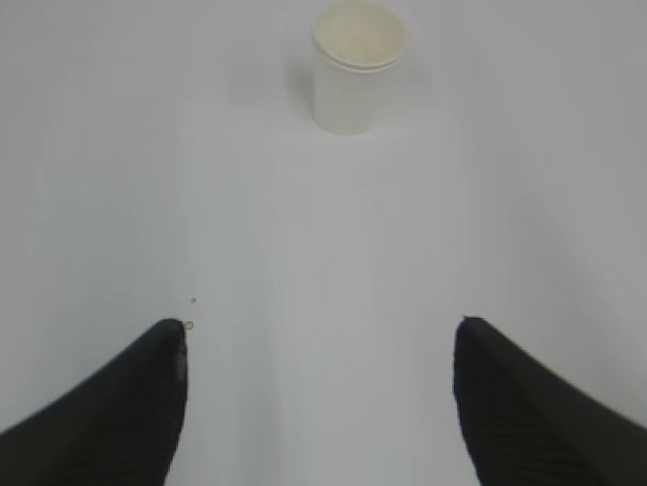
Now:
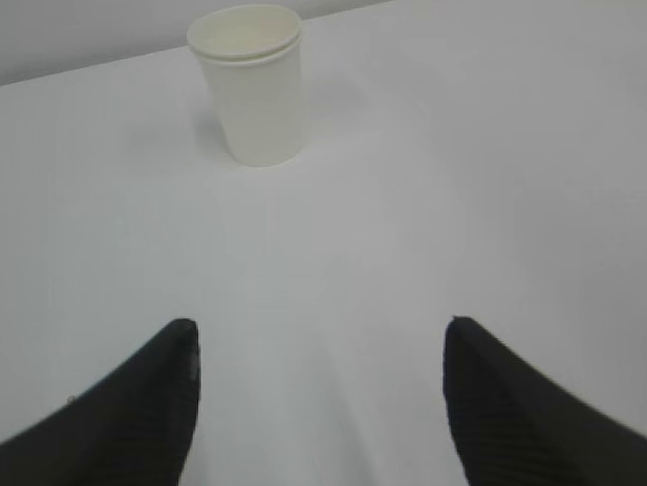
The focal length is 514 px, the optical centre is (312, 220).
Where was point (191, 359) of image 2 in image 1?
on the gripper
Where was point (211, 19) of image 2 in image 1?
[330, 8]
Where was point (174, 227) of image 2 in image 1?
[264, 176]
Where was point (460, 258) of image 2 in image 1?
[470, 261]
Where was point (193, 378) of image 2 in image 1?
on the gripper
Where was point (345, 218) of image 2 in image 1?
[394, 205]
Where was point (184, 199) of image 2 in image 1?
[272, 151]
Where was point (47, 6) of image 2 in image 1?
out of view
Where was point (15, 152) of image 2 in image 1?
[129, 59]
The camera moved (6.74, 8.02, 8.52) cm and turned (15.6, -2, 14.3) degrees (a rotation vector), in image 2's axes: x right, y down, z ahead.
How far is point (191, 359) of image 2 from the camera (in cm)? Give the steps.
Match in image 1: it moves with the camera, so can't triangulate
Depth by eye ≈ 11.2 cm
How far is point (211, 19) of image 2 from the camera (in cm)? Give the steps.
Match in image 1: (330, 8)
Lens distortion: small
With the camera's turn undone = (330, 8) rotated by (-15.6, 2, -14.3) degrees = (313, 157)
Disparity in y = 157 − 19 = 138 px
Pixels from centre = 157 − 220 = -63 px
Depth = (focal length × move down − pixels from centre × move ahead) / disparity = (514 × 8.02 − (-63) × 8.52) / 138 = (4122.28 − (-536.76)) / 138 = 4659.04 / 138 = 33.8 cm
